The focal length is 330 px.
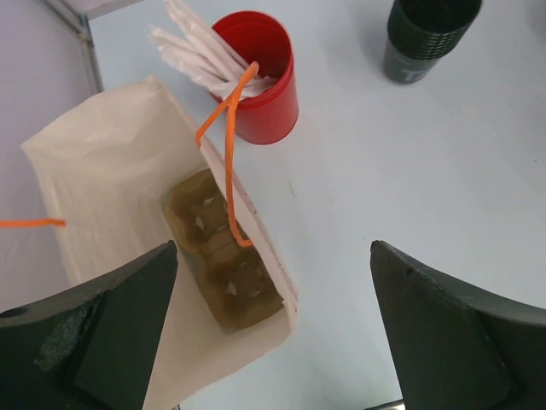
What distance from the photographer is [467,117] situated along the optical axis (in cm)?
47.3

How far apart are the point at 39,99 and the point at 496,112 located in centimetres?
62.5

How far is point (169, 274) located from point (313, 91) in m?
0.430

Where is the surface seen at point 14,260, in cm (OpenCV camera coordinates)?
(-26.0, 5.3, 32.8)

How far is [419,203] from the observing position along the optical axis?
46.6 centimetres

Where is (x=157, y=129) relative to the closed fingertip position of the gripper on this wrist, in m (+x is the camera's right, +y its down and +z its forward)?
(-0.109, -0.091, 0.161)

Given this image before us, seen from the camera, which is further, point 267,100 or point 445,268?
point 445,268

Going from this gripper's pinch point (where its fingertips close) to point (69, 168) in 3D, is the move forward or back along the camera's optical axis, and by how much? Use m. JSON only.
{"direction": "forward", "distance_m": 0.126}

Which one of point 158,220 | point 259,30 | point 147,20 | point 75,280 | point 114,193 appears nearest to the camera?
point 75,280

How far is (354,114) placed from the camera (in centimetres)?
49.2

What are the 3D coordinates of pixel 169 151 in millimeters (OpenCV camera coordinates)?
(-119, -62, 371)

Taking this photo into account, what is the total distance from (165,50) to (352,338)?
413 mm

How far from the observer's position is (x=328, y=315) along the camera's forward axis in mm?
461

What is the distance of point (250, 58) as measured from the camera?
44.0 cm

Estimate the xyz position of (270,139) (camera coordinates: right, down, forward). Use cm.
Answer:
(-0.7, -9.8, 48.3)

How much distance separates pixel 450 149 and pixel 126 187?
1.418ft

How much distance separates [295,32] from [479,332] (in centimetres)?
53.9

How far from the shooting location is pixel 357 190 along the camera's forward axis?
1.567ft

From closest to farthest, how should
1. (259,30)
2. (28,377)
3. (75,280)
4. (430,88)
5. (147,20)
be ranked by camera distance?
1. (28,377)
2. (75,280)
3. (259,30)
4. (430,88)
5. (147,20)

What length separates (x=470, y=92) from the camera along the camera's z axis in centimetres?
47.6

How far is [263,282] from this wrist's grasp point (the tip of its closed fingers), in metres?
0.337

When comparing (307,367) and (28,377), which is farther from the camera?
(307,367)

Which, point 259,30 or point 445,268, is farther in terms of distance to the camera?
point 445,268

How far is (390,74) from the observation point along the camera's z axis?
0.480 m

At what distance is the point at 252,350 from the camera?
21.7 cm

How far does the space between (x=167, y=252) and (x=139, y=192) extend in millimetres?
309

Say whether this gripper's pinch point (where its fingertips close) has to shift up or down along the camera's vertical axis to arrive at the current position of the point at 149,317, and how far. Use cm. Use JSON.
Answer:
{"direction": "down", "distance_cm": 2.1}
